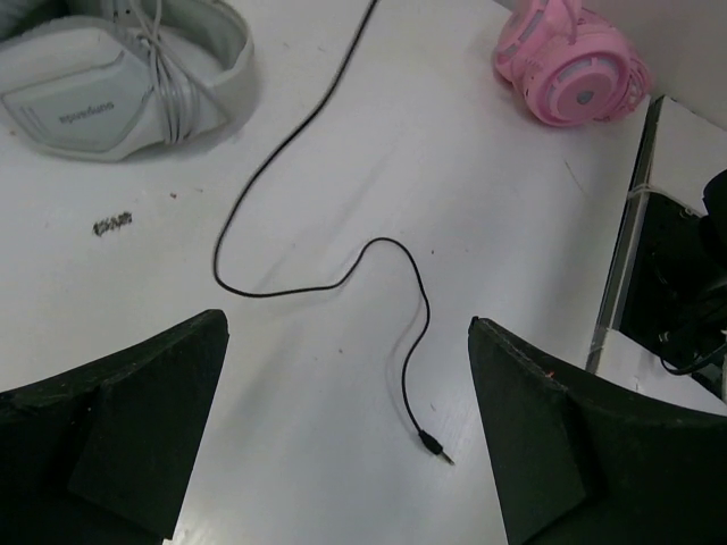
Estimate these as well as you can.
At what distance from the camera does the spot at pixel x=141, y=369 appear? Around 3.8 inches
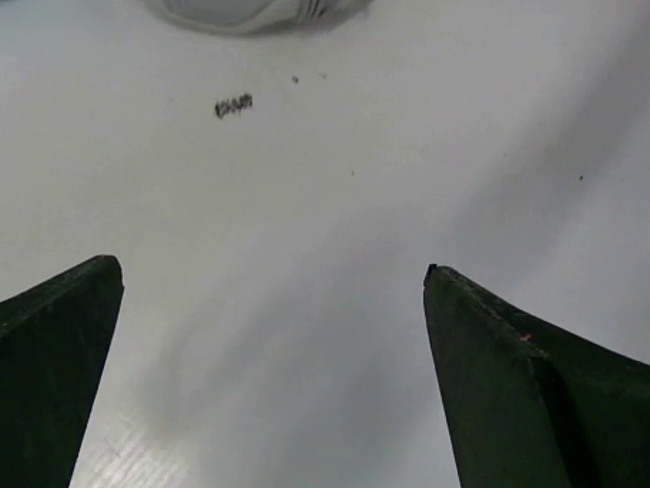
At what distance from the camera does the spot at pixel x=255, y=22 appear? Around 14.6 inches
